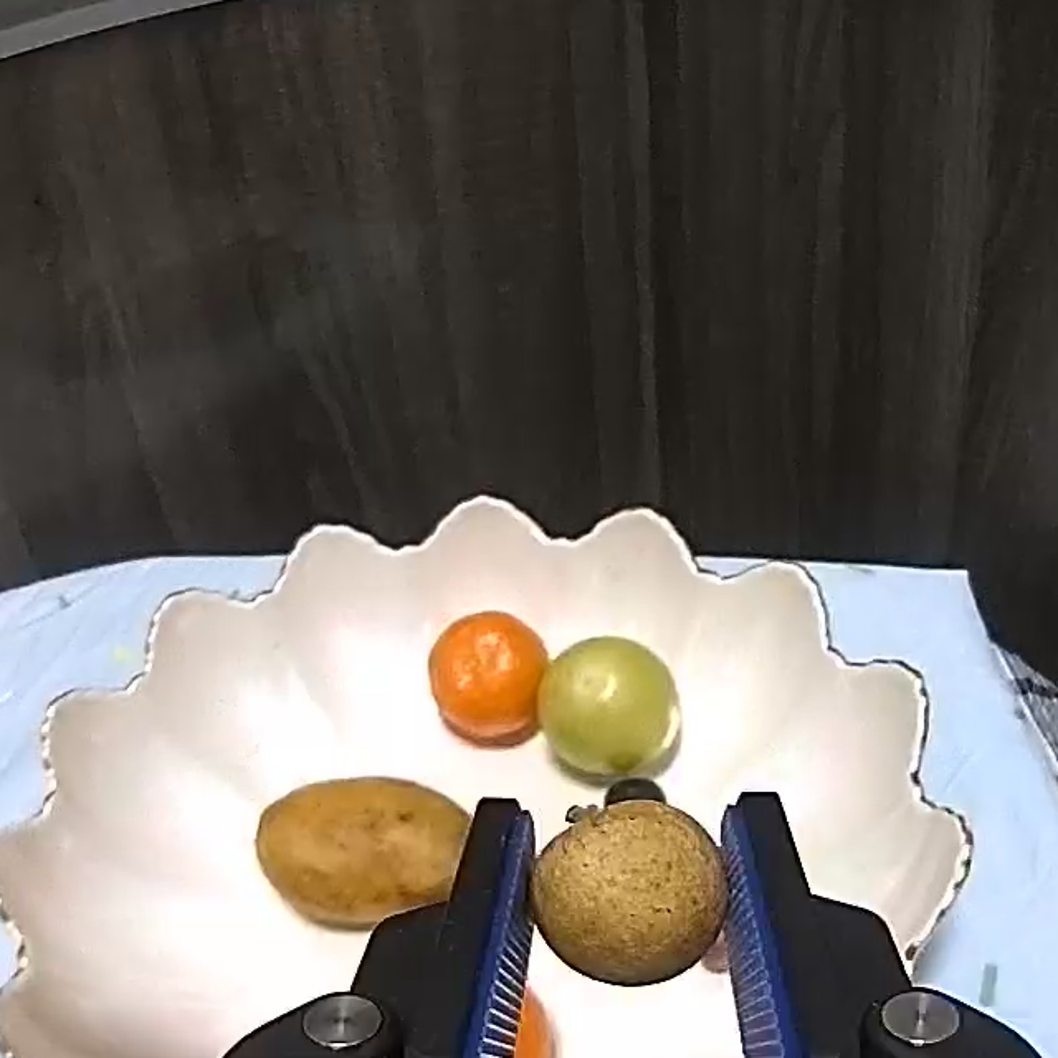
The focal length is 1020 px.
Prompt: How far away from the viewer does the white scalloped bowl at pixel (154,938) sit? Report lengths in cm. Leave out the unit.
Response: 29.0

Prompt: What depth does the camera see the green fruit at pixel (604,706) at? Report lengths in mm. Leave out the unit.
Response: 334

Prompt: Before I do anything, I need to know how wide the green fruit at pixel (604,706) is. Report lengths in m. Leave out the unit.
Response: 0.047

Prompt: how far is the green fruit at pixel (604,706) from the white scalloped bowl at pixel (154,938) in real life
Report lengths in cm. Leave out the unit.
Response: 17.0

